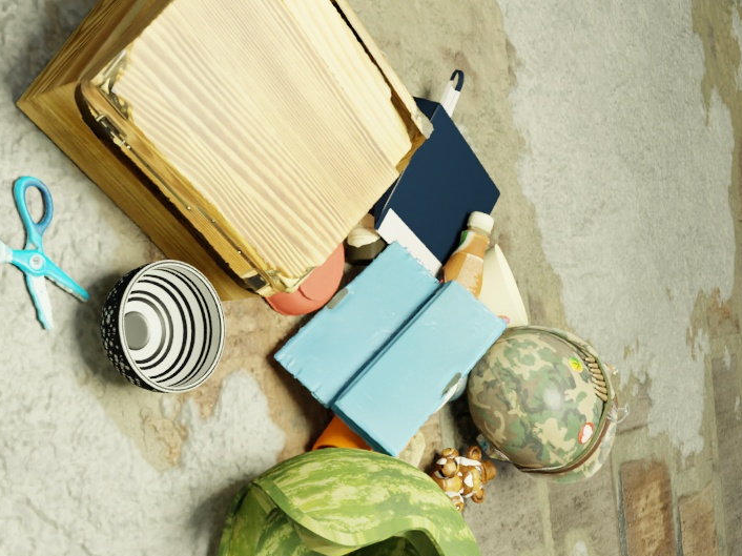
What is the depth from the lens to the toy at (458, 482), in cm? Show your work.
Edge pixels: (442, 450), (484, 500)
True size across the line of sight ≈ 8.7 cm
Apparent size = √((484 - 442)² + (500 - 450)²) = 65 px
Focal length ≈ 960 px
Depth = focal length · true size / apparent size = 960 · 8.7 / 65 = 128.5 cm
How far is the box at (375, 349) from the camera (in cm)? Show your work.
Edge pixels: (462, 285), (335, 417)
True size across the line of sight ≈ 20.5 cm
Apparent size = √((462 - 335)² + (417 - 285)²) = 183 px
Depth = focal length · true size / apparent size = 960 · 20.5 / 183 = 107.5 cm
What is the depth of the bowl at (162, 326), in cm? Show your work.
Edge pixels: (162, 260), (162, 392)
True size across the line of sight ≈ 12.2 cm
Apparent size = 392 - 260 = 132 px
Depth = focal length · true size / apparent size = 960 · 12.2 / 132 = 88.7 cm
